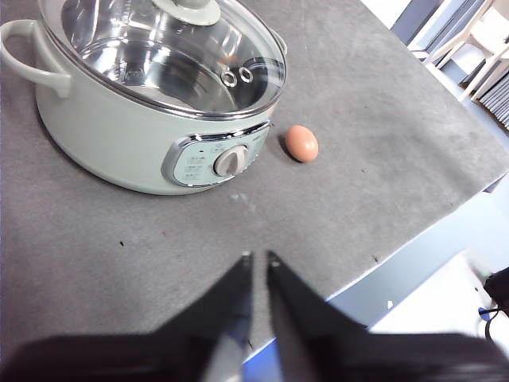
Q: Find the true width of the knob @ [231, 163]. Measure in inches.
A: 1.4 inches.
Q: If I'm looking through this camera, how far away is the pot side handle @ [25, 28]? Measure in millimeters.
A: 302 millimeters.
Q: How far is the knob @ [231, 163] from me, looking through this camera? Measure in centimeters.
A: 35.4 centimeters.
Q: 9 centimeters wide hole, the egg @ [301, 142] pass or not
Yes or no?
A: Yes.
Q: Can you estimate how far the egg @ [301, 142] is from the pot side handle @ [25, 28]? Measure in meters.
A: 0.339 meters.
